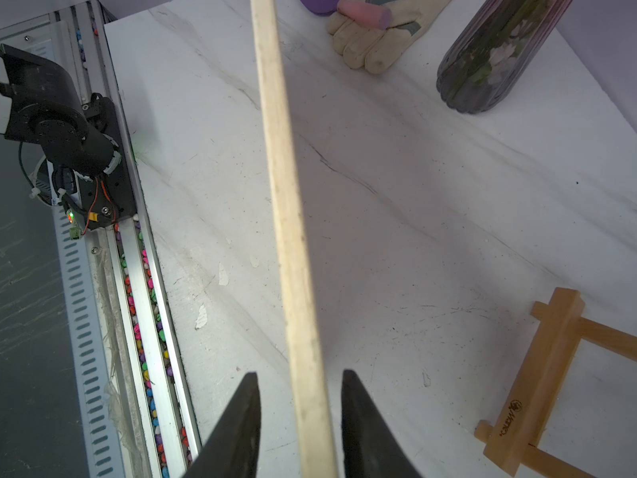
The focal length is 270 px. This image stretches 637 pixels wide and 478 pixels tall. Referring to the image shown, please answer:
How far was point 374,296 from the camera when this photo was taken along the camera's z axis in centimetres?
36.4

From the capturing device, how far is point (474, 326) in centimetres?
36.3

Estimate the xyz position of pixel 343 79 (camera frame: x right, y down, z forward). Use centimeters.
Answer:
(3.8, -24.2, 43.5)

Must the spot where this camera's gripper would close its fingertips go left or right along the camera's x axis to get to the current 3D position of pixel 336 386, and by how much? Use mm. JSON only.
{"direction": "right", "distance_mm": 28}

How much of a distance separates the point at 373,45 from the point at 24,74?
1.478 feet

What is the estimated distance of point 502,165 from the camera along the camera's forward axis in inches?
16.28

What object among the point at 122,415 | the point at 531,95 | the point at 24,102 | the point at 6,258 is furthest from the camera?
the point at 531,95

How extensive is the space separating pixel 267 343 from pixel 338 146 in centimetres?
28.2

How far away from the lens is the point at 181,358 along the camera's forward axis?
33.4 centimetres

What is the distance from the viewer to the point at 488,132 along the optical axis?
0.42 m

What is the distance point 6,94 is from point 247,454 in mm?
369

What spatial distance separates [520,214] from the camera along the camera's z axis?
39.8 cm

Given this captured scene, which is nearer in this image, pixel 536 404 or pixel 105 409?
pixel 536 404

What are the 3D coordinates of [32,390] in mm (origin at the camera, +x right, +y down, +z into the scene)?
(-369, 182, 316)

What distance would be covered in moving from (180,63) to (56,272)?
358 mm

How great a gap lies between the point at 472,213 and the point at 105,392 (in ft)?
1.75

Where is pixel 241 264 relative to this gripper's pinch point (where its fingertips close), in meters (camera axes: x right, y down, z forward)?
(-0.101, -0.016, 0.268)

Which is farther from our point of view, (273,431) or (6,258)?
(6,258)

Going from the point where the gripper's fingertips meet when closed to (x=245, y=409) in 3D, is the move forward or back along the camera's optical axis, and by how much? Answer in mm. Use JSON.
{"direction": "back", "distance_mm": 21}

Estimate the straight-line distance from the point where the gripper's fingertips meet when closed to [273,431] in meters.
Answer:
0.29

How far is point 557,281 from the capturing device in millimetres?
381

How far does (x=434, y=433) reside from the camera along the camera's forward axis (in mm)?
334

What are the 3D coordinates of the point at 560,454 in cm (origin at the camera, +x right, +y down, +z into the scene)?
(27.4, 23.0, 33.8)

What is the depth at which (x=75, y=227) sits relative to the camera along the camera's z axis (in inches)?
13.23

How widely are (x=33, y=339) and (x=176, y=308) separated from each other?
196 mm

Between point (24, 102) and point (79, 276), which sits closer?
point (24, 102)

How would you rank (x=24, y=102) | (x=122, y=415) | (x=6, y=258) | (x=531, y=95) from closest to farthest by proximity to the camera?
(x=24, y=102), (x=122, y=415), (x=6, y=258), (x=531, y=95)
